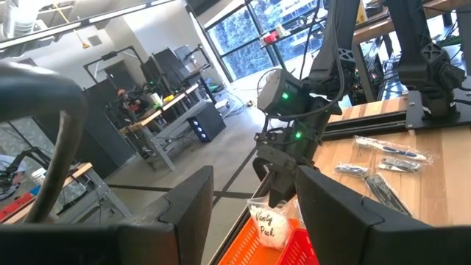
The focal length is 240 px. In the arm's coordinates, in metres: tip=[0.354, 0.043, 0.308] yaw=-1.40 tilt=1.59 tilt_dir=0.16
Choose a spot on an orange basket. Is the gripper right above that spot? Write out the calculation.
Orange basket: pixel (253, 235)
Spot straight below the gripper: below the image
Gap right in the image ≈ -0.114 m
Gap up in the image ≈ 0.297 m
Image right, in the arm's axes = (cos(yaw), sin(yaw)) = (cos(-1.40), sin(-1.40)) = (0.170, -0.985)
Image up, in the arm's axes = (-sin(yaw), cos(yaw)) = (0.985, 0.170)
Move = gap right * image right + gap up * image up = -0.114 * (0.170, -0.985) + 0.297 * (0.985, 0.170) = (0.273, 0.163) m
Target = tip + move = (0.354, 0.043) + (0.273, 0.163) = (0.627, 0.206) m
Length of the move = sqrt(0.273^2 + 0.163^2) = 0.318 m
Lined up (within 0.02 m)? 0.318 >= 0.02, so no
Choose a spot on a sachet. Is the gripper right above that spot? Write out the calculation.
Sachet: pixel (266, 225)
Spot straight below the gripper: below the image
Gap right in the image ≈ -0.072 m
Gap up in the image ≈ 0.268 m
Image right, in the arm's axes = (cos(yaw), sin(yaw)) = (cos(-1.40), sin(-1.40)) = (0.170, -0.985)
Image up, in the arm's axes = (-sin(yaw), cos(yaw)) = (0.985, 0.170)
Move = gap right * image right + gap up * image up = -0.072 * (0.170, -0.985) + 0.268 * (0.985, 0.170) = (0.252, 0.116) m
Target = tip + move = (0.354, 0.043) + (0.252, 0.116) = (0.606, 0.159) m
Length of the move = sqrt(0.252^2 + 0.116^2) = 0.277 m
Lined up (within 0.02 m)? 0.277 >= 0.02, so no
